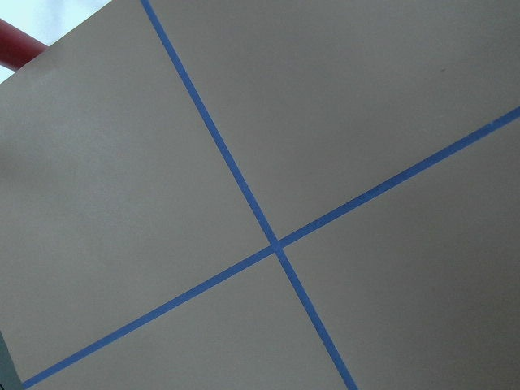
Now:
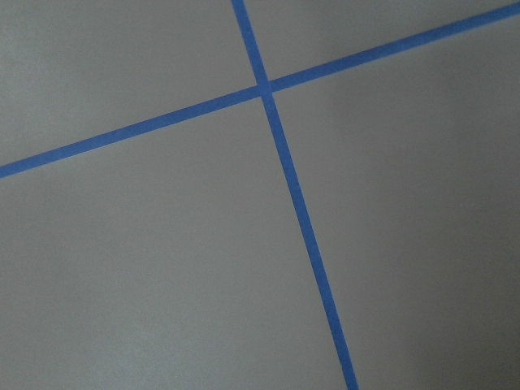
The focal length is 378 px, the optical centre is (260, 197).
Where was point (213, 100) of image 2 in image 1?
[242, 261]
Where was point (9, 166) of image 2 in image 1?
[114, 332]
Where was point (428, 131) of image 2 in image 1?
[408, 254]
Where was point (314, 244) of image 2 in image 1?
[340, 359]
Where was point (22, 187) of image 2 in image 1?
[124, 346]
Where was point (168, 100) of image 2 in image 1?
[211, 267]
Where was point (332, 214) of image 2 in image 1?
[348, 333]
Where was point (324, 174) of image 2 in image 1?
[334, 302]
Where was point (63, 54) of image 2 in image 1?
[139, 249]
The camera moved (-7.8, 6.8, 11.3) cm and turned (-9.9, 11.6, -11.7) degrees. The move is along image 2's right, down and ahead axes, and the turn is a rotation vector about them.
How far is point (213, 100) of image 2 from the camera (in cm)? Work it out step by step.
Same point in image 1: (242, 261)
Lens distortion: small
With the camera's turn undone = (242, 261) rotated by (9.9, -11.6, 11.7) degrees = (158, 183)
Shift in y = 183 − 100 = 83 px
Pixels from centre = 183 − 197 = -14 px
Depth = (focal length × move down − pixels from centre × move ahead) / shift = (378 × 6.8 − (-14) × 11.3) / 83 = (2570.4 − (-158.2)) / 83 = 2728.6 / 83 = 32.9 cm
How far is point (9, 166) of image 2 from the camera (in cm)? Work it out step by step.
Same point in image 1: (114, 332)
Lens distortion: small
With the camera's turn undone = (114, 332) rotated by (9.9, -11.6, 11.7) degrees = (5, 231)
Shift in y = 231 − 166 = 65 px
Pixels from centre = 231 − 197 = 34 px
Depth = (focal length × move down − pixels from centre × move ahead) / shift = (378 × 6.8 − 34 × 11.3) / 65 = (2570.4 − 384.2) / 65 = 2186.2 / 65 = 33.6 cm
